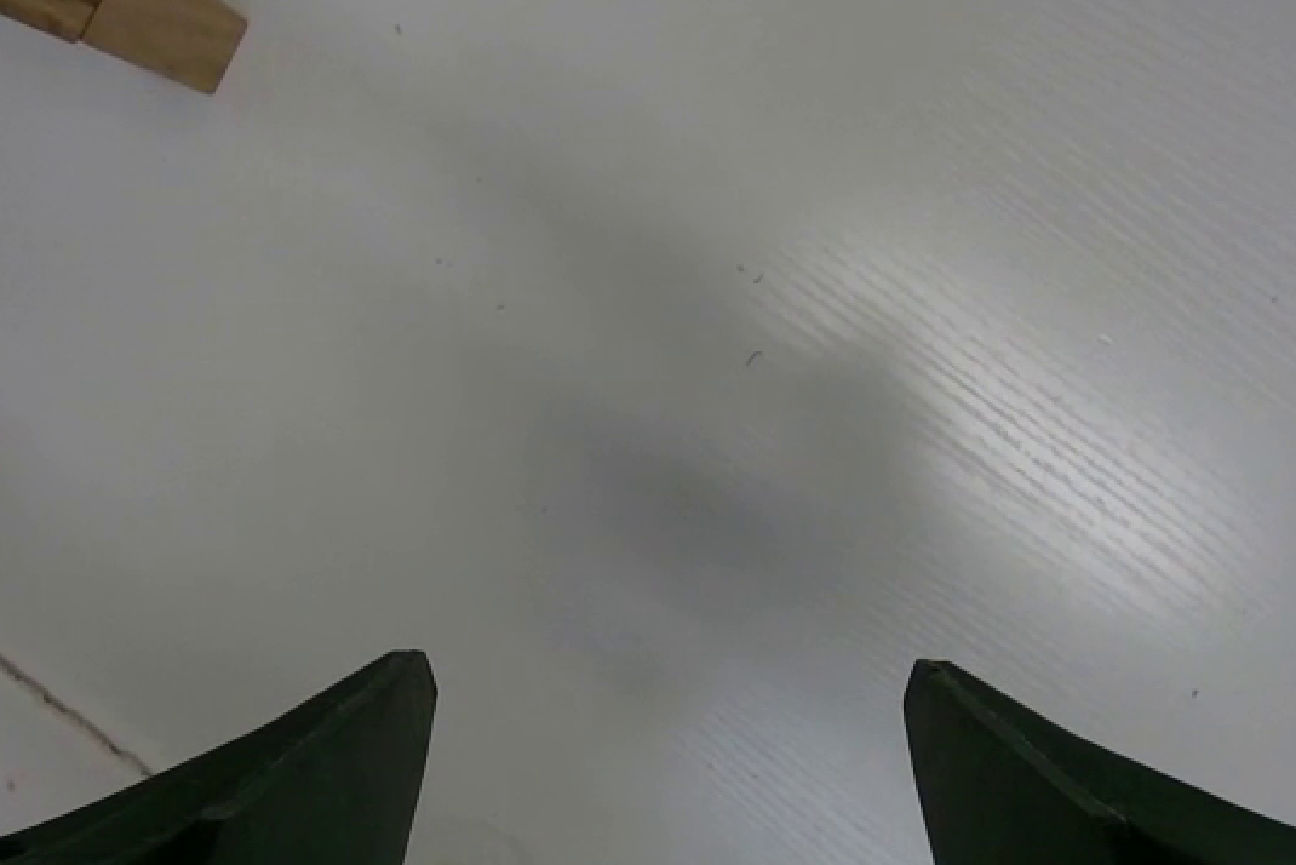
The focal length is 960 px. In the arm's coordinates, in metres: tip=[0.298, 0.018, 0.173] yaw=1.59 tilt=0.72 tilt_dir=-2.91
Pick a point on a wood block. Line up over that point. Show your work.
Wood block: pixel (158, 20)
Where the gripper would land: (766, 524)
Gap right in the image ~ -0.193 m
Gap up in the image ~ 0.165 m
Image right, in the arm's axes = (cos(yaw), sin(yaw)) = (cos(1.59), sin(1.59)) = (-0.019, 1.000)
Image up, in the arm's axes = (-sin(yaw), cos(yaw)) = (-1.000, -0.019)
Move = gap right * image right + gap up * image up = -0.193 * (-0.019, 1.000) + 0.165 * (-1.000, -0.019) = (-0.161, -0.196) m
Target = tip + move = (0.298, 0.018) + (-0.161, -0.196) = (0.137, -0.178) m
Distance to move = sqrt((-0.161)**2 + (-0.196)**2) = 0.254 m
Lined up before the move (within 0.02 m)? 0.254 >= 0.02, so no
